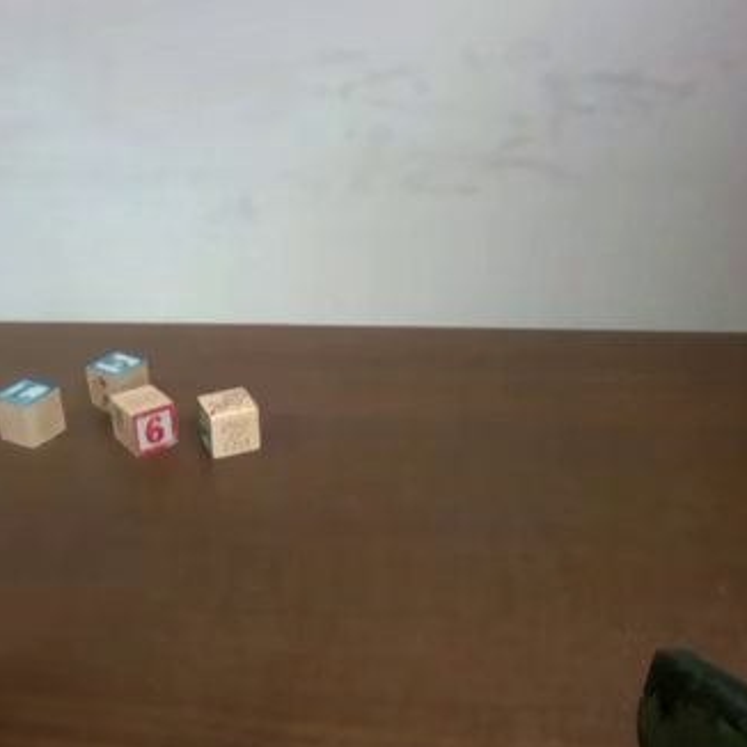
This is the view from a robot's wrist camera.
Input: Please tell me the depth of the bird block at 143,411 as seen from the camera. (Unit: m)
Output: Looks like 0.445 metres.
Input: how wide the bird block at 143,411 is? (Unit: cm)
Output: About 3.9 centimetres across.
